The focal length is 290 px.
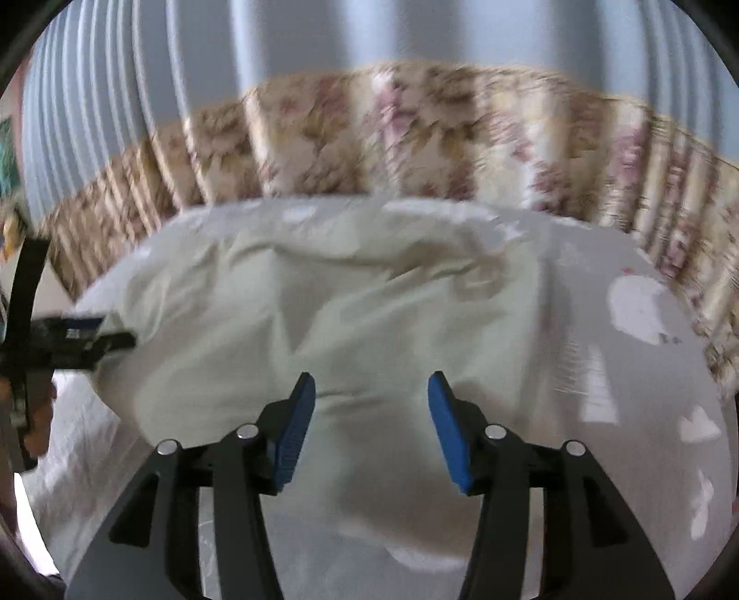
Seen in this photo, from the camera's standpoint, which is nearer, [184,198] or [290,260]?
[290,260]

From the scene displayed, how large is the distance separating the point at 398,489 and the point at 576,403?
0.457 ft

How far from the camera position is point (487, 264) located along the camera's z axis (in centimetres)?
22.8

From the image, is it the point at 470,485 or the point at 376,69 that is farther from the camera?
the point at 376,69

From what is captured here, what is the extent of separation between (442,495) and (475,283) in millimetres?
155

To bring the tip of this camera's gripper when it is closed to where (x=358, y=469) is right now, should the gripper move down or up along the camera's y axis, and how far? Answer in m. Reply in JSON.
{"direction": "down", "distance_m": 0.054}

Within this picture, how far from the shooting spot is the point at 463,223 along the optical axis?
1.215ft

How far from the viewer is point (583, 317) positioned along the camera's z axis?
0.216 m

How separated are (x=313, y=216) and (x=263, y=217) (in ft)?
0.334

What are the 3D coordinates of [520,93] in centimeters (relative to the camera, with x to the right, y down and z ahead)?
(24.3, -33.9, 31.5)

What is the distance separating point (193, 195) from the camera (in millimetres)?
651

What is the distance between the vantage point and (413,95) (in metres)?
0.377

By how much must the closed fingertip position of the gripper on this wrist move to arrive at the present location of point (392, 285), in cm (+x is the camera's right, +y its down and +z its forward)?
(1.5, -4.9, 7.9)

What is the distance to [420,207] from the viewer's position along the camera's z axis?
16.71 inches

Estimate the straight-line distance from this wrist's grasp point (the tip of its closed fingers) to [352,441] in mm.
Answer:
48

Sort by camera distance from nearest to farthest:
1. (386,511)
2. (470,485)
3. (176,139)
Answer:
1. (470,485)
2. (386,511)
3. (176,139)

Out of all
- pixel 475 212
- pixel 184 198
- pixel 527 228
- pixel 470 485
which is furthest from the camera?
pixel 184 198

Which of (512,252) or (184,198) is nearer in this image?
(512,252)

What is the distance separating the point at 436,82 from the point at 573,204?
14.59 inches

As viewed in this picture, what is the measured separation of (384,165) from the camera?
50.5cm

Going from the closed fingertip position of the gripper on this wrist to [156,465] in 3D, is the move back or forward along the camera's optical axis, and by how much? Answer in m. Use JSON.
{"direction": "back", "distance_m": 0.076}

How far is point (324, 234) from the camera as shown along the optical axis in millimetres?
232

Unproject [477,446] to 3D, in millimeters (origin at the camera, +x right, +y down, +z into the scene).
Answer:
(32, 43, 74)

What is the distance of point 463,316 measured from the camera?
19.2cm

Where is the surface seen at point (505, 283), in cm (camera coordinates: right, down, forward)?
(11.2, -1.7, 21.5)

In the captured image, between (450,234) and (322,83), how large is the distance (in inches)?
17.94

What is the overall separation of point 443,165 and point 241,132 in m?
0.479
